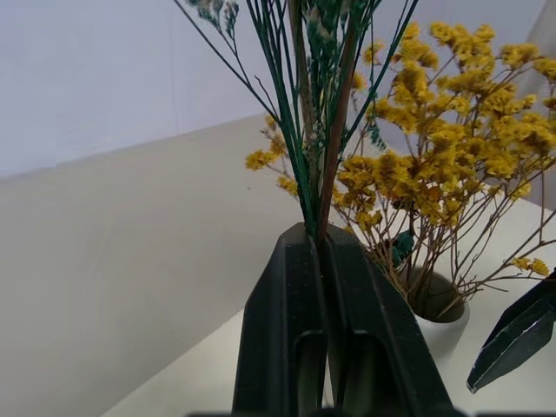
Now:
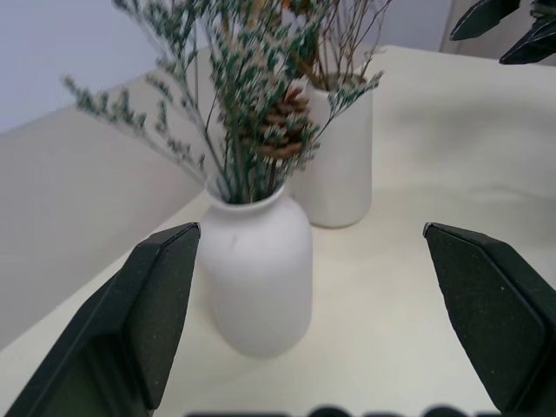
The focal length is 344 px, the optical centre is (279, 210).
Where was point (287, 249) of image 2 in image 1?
out of view
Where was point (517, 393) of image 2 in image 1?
on the gripper
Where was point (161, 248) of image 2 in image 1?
on the gripper
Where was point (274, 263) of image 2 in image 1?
out of view
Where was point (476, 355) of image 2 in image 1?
on the gripper
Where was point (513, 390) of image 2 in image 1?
on the gripper
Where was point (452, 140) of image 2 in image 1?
hidden
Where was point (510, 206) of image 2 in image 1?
out of view
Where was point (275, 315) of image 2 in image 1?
out of view
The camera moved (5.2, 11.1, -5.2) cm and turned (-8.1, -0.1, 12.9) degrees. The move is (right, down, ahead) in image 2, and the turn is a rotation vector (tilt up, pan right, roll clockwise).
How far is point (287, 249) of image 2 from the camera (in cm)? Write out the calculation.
Match in image 1: out of view, so can't triangulate
Depth by eye ~ 20.0 cm
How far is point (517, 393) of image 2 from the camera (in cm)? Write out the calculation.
Match in image 1: it moves with the camera, so can't triangulate
Depth by eye ~ 6.5 cm
